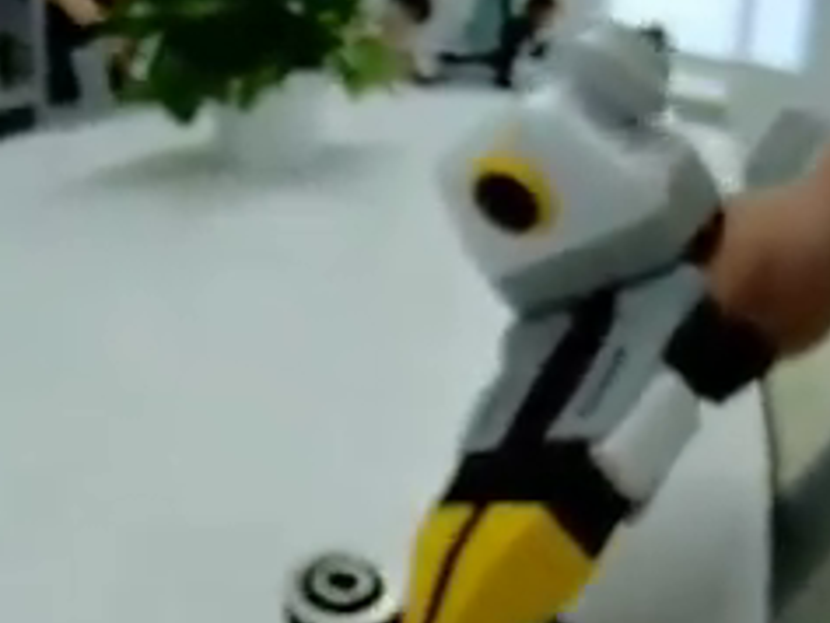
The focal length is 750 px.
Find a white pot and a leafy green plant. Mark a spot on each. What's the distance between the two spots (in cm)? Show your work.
White pot: at (274, 134), depth ≈ 89.2 cm
Leafy green plant: at (218, 29), depth ≈ 78.0 cm
Offset in the image plane ≈ 11.2 cm
Depth offset = 89.2 − 78.0 = 11.2 cm
Distance = √(offset in the image plane² + depth offset²) = √(11.2² + 11.2²) = 15.8 cm
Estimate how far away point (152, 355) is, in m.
0.453
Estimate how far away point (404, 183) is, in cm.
87.4
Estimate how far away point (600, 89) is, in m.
0.200
